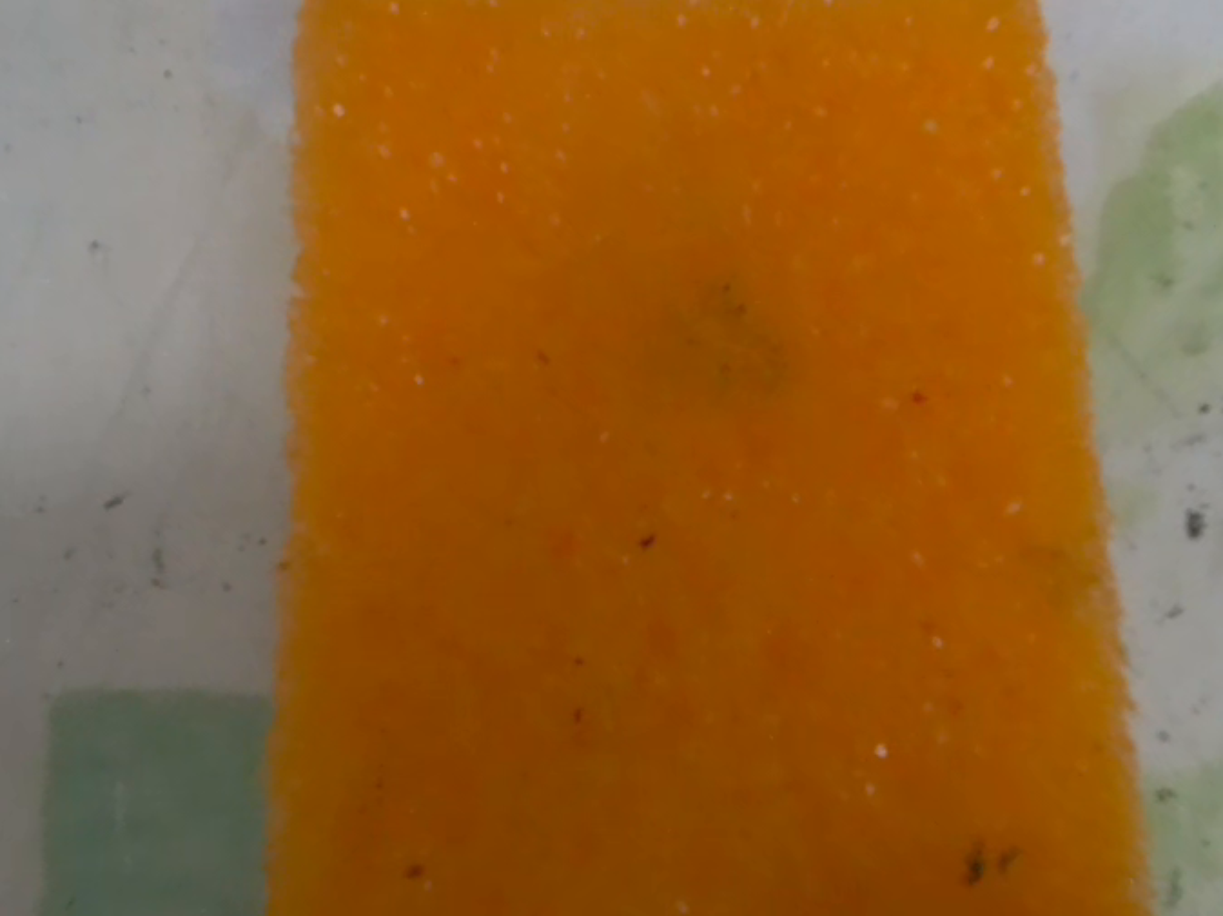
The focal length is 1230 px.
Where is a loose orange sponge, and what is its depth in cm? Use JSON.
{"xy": [721, 646], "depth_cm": 9.7}
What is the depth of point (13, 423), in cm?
11.7
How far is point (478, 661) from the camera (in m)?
0.095
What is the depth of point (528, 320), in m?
0.101
